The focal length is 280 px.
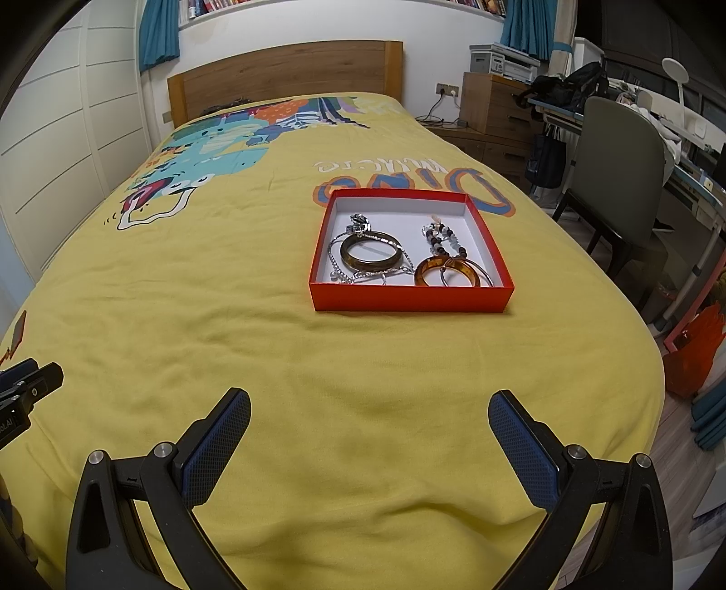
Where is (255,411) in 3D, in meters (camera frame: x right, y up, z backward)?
(-0.090, -0.080, -0.199)

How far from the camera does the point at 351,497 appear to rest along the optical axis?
15.4 cm

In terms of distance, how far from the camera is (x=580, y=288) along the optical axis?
0.30 m

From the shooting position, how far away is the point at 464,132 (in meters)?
1.39

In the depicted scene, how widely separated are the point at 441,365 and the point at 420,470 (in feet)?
0.31

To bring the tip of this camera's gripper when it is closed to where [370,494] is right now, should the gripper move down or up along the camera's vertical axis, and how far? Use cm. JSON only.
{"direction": "down", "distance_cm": 8.4}

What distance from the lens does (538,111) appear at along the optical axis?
105.2 centimetres

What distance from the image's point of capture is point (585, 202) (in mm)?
763

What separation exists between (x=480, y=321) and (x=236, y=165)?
0.69 meters

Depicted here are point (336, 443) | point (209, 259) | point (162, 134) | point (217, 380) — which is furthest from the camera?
point (162, 134)

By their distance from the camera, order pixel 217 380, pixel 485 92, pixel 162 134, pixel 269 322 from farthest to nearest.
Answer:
pixel 162 134
pixel 485 92
pixel 269 322
pixel 217 380

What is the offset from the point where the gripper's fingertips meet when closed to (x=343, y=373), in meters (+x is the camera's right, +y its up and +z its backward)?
(-0.022, -0.015, -0.098)

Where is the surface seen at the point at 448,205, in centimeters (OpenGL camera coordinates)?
(12.2, 16.0, -39.5)

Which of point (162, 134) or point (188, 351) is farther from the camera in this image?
point (162, 134)

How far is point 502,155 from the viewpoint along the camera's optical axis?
1.48 meters

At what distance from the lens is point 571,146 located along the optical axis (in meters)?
1.24

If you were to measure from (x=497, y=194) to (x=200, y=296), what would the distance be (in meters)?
0.53

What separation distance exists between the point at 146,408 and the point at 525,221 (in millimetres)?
583

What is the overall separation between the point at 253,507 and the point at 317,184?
49.2cm

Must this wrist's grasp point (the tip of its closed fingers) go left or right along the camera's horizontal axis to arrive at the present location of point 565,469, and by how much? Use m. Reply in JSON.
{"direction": "right", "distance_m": 0.053}

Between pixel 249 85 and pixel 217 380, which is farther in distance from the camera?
pixel 249 85

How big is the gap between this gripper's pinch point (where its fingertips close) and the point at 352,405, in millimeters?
84

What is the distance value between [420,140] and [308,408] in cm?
86.6

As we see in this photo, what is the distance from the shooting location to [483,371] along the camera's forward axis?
0.23 meters

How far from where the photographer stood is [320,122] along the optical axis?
984 mm

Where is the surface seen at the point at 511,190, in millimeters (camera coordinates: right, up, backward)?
(313, 263, -520)

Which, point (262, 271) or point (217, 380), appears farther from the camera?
point (262, 271)
